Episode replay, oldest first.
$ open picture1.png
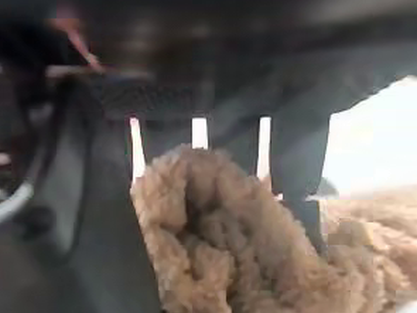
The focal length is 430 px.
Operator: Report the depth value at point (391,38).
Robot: 6.3 centimetres
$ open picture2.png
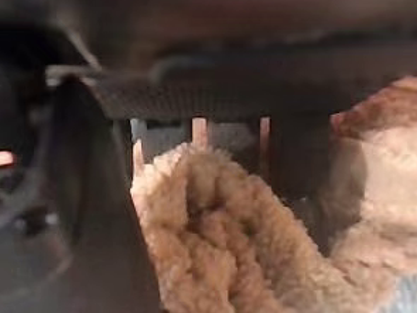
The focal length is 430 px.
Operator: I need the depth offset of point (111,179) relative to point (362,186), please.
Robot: -2.9 centimetres
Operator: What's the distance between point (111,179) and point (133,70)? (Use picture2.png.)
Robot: 1.7 centimetres
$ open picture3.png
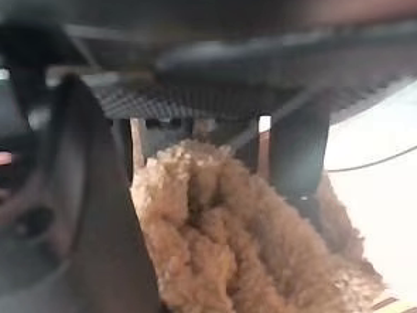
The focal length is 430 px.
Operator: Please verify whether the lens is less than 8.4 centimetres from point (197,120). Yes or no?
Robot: No
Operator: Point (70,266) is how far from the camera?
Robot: 6.5 centimetres
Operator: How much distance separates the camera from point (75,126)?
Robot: 6.5 centimetres
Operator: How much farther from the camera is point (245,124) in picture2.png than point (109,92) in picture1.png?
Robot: 2.3 centimetres
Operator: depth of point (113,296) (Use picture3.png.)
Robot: 7.5 centimetres
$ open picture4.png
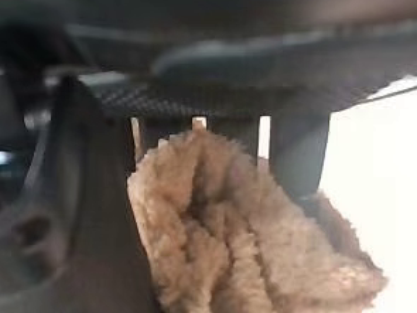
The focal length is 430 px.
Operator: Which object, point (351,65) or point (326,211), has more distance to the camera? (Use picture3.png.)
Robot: Point (326,211)
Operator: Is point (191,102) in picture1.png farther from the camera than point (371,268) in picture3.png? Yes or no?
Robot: No
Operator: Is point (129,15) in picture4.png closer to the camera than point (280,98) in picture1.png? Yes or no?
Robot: Yes
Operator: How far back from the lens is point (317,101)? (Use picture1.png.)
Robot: 8.4 centimetres
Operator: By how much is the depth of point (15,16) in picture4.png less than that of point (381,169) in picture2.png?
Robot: 4.0 centimetres
